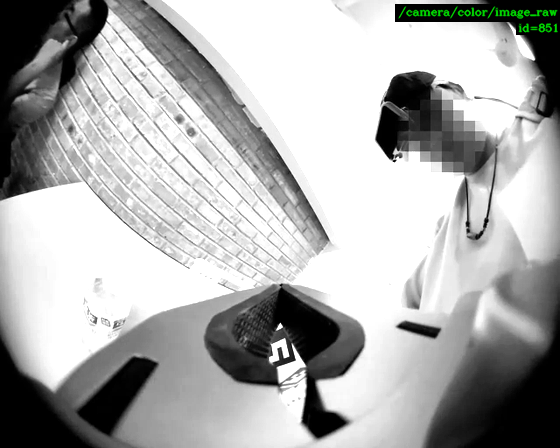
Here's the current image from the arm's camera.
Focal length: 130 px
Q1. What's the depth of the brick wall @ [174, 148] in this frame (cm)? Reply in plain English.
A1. In this image, the depth of the brick wall @ [174, 148] is roughly 36.9 cm.

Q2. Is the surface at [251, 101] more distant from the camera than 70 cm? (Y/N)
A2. N.

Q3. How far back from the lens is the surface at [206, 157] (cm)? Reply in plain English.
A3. The camera sees the surface at [206, 157] at a depth of 44.2 cm.

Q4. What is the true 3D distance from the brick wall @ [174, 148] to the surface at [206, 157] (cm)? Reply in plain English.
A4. Measured in 3D, the distance from the brick wall @ [174, 148] to the surface at [206, 157] is 12.8 cm.

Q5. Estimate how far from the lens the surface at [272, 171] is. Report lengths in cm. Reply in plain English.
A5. From the viewpoint of this photo, the surface at [272, 171] is 60.5 cm away.

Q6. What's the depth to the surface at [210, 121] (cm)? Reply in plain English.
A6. Measured from the camera, the surface at [210, 121] is 40.0 cm away.

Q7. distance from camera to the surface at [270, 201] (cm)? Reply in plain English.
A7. The photo places the surface at [270, 201] at a depth of 65.0 cm.

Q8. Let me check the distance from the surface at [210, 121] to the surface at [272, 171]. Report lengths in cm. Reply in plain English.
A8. Going straight from the surface at [210, 121] to the surface at [272, 171] covers 34.4 cm.

